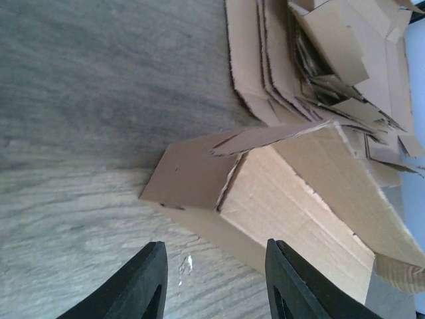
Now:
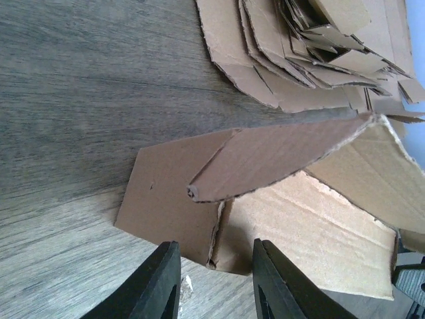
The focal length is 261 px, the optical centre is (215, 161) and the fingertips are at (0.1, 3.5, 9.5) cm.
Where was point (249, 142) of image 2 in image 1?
[255, 132]
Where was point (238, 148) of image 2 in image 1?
[248, 134]
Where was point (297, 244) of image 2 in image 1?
[281, 223]
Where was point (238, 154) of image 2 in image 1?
[247, 136]
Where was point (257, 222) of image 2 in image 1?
[254, 194]
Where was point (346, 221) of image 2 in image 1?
[325, 224]
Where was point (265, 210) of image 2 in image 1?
[260, 188]
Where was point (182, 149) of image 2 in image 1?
[205, 142]
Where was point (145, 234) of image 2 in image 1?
[166, 201]
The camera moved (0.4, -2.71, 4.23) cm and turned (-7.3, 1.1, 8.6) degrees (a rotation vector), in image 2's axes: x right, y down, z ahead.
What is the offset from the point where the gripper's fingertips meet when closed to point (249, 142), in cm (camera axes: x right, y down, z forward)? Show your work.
Match in image 1: (255, 132)
Lens distortion: small
With the camera's turn undone = (255, 132) rotated by (7.3, -1.1, -8.6) degrees = (243, 92)
Disparity in y = 92 - 142 = -50 px
Pixels from centre = 92 - 161 = -69 px
Depth = (focal length * move down - pixels from centre * move ahead) / disparity = (261 * (-2.71) - (-69) * 4.23) / (-50) = (-707.31 - (-291.87)) / (-50) = -415.44 / (-50) = 8.3 cm
Right of the camera = (x - centre x) * depth / focal length = (249 - 215) * 8.3 / 261 = 1.1 cm
Down from the camera = (y - centre y) * depth / focal length = (142 - 161) * 8.3 / 261 = -0.6 cm
Offset = (right, down, depth) - fingertips = (1.1, -0.6, 8.3) - (0.1, 3.5, 9.5) = (1.0, -4.1, -1.2) cm
Would the fingertips close on that exact spot? no
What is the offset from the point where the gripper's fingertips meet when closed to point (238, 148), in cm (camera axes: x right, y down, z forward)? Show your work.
Match in image 1: (248, 134)
Lens distortion: small
With the camera's turn undone = (248, 134) rotated by (7.3, -1.1, -8.6) degrees = (237, 96)
Disparity in y = 96 - 148 = -52 px
Pixels from centre = 96 - 161 = -65 px
Depth = (focal length * move down - pixels from centre * move ahead) / disparity = (261 * (-2.71) - (-65) * 4.23) / (-52) = (-707.31 - (-274.95)) / (-52) = -432.36 / (-52) = 8.3 cm
Right of the camera = (x - centre x) * depth / focal length = (238 - 215) * 8.3 / 261 = 0.7 cm
Down from the camera = (y - centre y) * depth / focal length = (148 - 161) * 8.3 / 261 = -0.4 cm
Offset = (right, down, depth) - fingertips = (0.7, -0.4, 8.3) - (0.1, 3.5, 9.5) = (0.6, -3.9, -1.2) cm
Would the fingertips close on that exact spot? no
